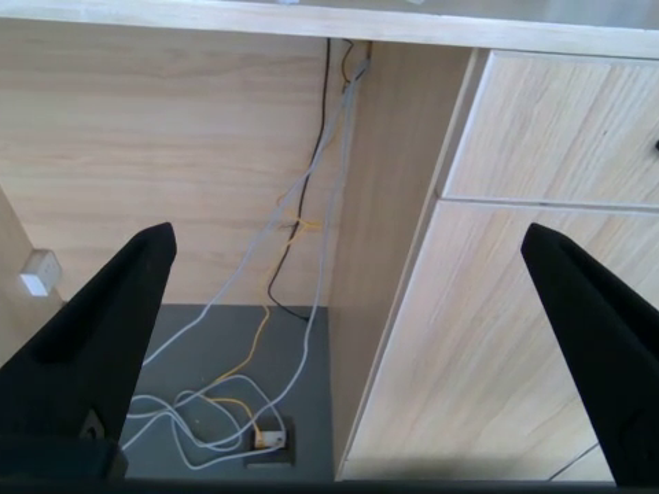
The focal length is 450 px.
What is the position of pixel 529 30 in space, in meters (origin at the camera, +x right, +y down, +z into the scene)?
(0.109, -0.117, 0.247)

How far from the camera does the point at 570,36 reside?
249 mm

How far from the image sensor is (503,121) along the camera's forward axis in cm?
29.7

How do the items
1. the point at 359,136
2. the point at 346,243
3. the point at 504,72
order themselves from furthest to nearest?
the point at 346,243, the point at 359,136, the point at 504,72

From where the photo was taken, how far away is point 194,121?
93.0cm

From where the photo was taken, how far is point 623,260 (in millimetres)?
395

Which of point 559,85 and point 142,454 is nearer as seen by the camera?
point 559,85

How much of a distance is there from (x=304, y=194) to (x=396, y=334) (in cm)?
62.0

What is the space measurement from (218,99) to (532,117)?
727 millimetres

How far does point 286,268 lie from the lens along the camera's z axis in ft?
4.098

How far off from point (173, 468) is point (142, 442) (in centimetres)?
10.8

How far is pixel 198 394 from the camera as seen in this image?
1172 mm

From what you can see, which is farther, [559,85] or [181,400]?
[181,400]

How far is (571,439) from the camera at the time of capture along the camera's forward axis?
70.9 centimetres

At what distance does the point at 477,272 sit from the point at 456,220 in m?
0.073

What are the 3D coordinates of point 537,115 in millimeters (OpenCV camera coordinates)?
(134, -84, 293)

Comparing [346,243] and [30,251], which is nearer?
[346,243]

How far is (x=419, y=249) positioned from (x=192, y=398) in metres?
0.970

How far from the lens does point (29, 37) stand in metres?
0.804

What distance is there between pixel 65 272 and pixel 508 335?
120.8cm

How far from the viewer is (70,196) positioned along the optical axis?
1059 millimetres

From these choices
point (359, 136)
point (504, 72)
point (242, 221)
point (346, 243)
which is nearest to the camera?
point (504, 72)

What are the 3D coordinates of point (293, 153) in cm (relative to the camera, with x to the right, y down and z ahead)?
(-7.6, -20.2, 98.4)
